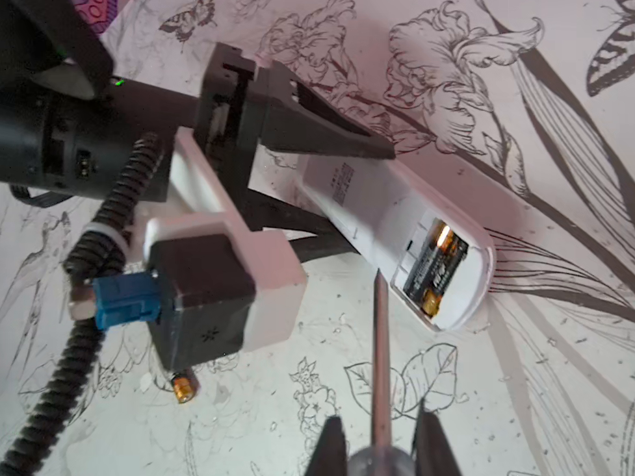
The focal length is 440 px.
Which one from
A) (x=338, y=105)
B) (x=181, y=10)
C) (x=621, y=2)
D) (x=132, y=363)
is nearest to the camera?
(x=621, y=2)

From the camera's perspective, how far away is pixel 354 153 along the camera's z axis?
22.3cm

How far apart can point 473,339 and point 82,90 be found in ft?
0.69

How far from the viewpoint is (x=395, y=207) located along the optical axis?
234mm

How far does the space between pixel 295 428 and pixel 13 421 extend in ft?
0.91

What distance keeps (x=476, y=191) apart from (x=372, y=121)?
9.2 cm

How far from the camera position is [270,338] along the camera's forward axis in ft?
0.53

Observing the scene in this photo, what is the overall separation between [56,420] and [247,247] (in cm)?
7.0

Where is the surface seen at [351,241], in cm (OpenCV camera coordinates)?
(2.2, 0.1, 26.1)

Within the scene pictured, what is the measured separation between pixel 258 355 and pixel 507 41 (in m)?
0.25

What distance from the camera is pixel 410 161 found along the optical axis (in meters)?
0.27

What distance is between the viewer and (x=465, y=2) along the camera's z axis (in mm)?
282

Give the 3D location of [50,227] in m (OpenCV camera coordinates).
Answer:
(-0.258, -0.013, 0.476)

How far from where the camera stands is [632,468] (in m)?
0.17

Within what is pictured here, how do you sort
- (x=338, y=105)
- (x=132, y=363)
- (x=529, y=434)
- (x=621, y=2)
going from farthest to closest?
(x=132, y=363), (x=338, y=105), (x=621, y=2), (x=529, y=434)

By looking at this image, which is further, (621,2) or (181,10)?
(181,10)

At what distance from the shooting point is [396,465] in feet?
0.26

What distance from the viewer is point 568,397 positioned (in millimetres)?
194

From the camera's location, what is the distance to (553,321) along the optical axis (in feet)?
0.67

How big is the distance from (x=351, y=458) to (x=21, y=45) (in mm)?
175

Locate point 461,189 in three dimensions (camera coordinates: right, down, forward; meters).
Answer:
(0.085, -0.027, 0.248)

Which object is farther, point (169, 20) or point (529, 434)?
point (169, 20)
